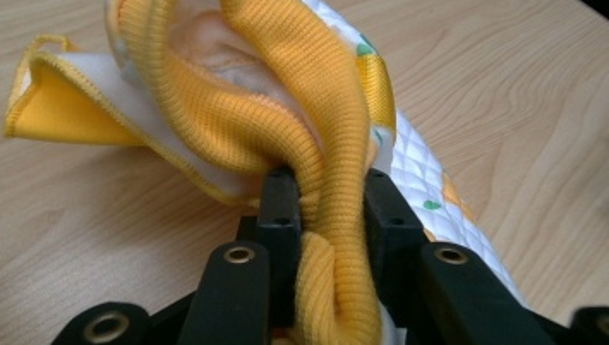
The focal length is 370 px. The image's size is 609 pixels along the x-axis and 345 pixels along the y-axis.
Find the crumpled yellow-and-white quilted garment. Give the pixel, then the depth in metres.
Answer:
(301, 131), 0.096 metres

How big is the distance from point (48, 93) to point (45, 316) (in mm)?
98

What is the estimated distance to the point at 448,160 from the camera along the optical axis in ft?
0.75

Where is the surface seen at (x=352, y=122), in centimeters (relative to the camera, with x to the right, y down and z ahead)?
(1.2, -1.2, 9.2)

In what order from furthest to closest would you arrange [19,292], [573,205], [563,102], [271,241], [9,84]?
[563,102]
[573,205]
[9,84]
[19,292]
[271,241]

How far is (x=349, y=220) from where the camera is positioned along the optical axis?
0.09m

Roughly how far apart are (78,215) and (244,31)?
0.434ft

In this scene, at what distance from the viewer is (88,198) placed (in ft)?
0.57

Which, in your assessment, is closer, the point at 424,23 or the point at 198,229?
the point at 198,229

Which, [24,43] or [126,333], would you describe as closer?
[126,333]

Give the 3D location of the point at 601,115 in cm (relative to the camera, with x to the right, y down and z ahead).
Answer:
(21.7, -4.1, 28.2)

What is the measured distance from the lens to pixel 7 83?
0.645ft

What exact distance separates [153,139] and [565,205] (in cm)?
23.9

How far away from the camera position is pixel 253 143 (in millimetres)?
99

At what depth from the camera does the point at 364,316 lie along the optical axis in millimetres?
76

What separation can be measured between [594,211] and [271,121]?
9.18 inches

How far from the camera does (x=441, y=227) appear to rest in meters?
0.12

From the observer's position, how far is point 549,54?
0.31m
